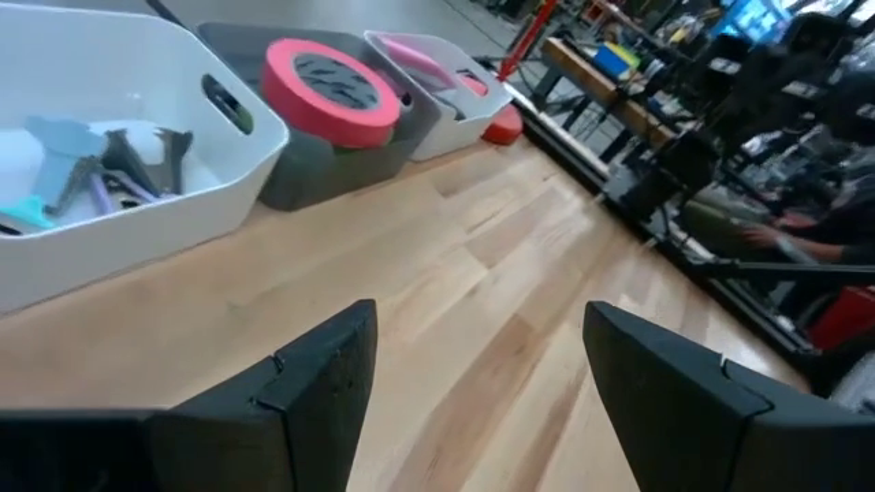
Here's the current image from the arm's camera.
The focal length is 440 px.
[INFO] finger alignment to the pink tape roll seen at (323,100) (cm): 10 to the left, 5 up
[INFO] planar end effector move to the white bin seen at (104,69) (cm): 24 to the left, 7 up
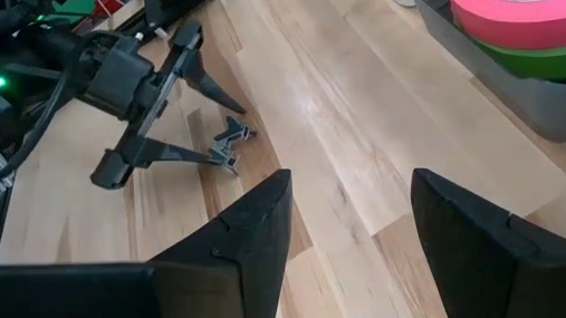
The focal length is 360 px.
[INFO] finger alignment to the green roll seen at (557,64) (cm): 14 to the right, 1 up
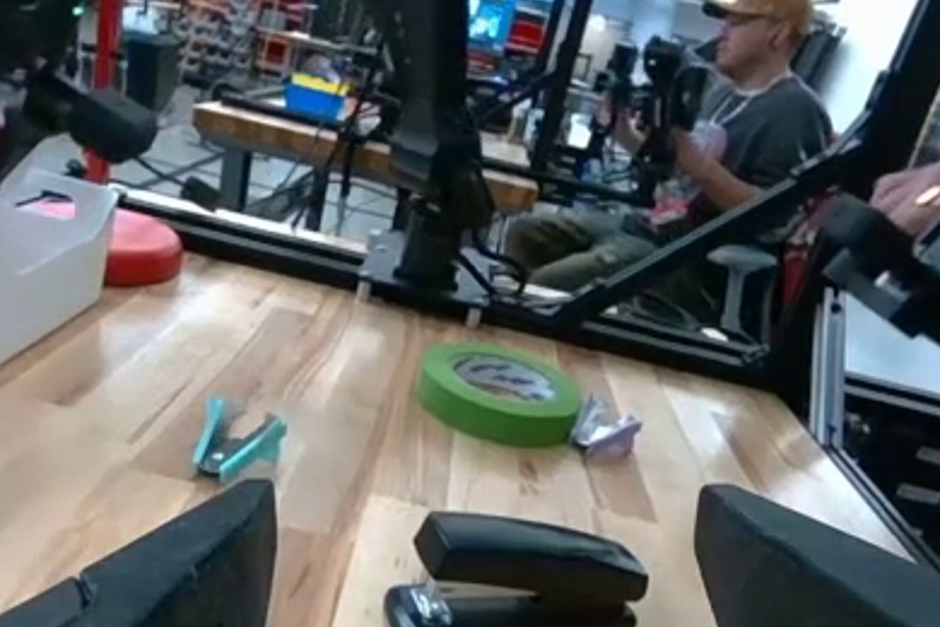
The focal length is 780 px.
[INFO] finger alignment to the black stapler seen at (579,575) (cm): 6 to the right, 14 down
